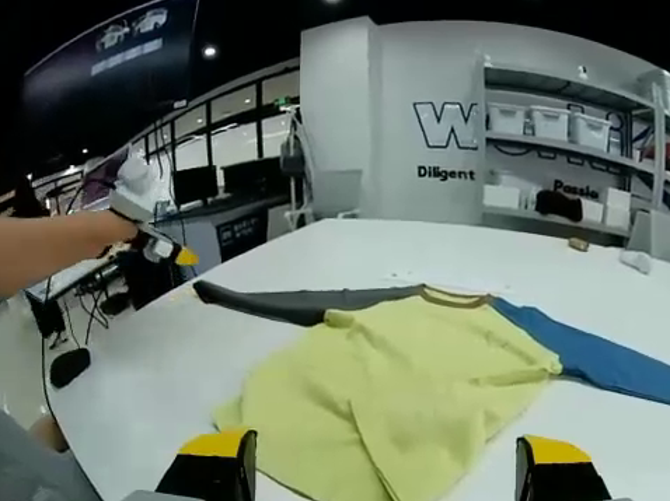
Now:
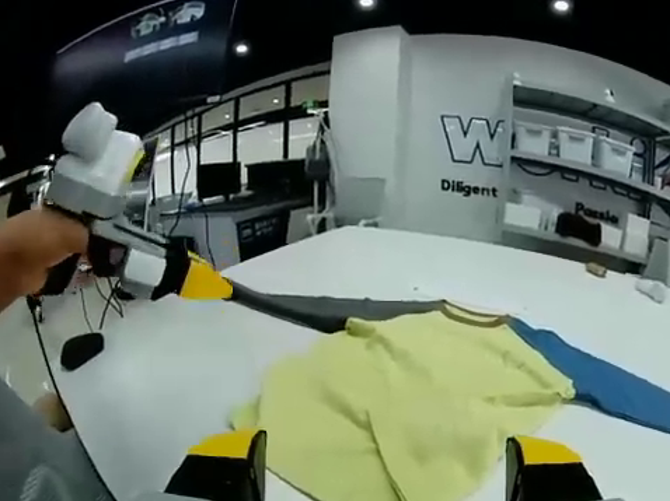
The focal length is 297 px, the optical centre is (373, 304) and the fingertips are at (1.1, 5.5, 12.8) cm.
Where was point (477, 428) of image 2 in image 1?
[461, 411]
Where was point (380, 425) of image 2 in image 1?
[362, 414]
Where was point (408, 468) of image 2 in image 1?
[392, 456]
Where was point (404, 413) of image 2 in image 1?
[386, 401]
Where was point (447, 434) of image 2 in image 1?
[431, 419]
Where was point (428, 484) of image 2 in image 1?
[412, 472]
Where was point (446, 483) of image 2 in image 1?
[431, 469]
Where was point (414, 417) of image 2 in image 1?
[396, 405]
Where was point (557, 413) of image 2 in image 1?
[545, 390]
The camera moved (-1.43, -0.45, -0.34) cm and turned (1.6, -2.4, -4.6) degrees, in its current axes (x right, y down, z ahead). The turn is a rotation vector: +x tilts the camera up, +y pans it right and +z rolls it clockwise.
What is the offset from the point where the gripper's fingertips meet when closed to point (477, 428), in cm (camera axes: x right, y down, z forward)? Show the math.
In image 1: (461, 411)
Lens distortion: too large to triangulate
Estimated depth ≈ 25.9 cm
Right of the camera ≈ 10.1 cm
Down from the camera ≈ 12.2 cm
Offset = (right, down, depth) − fingertips = (10.1, 12.2, 25.9) − (1.1, 5.5, 12.8) = (9.0, 6.7, 13.1) cm
Between the fingers? no
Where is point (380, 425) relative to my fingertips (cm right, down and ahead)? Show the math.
In image 1: (362, 414)
Lens distortion: too large to triangulate
Estimated depth ≈ 26.2 cm
Right of the camera ≈ 0.6 cm
Down from the camera ≈ 11.4 cm
Offset = (right, down, depth) − fingertips = (0.6, 11.4, 26.2) − (1.1, 5.5, 12.8) = (-0.5, 5.9, 13.4) cm
Between the fingers? no
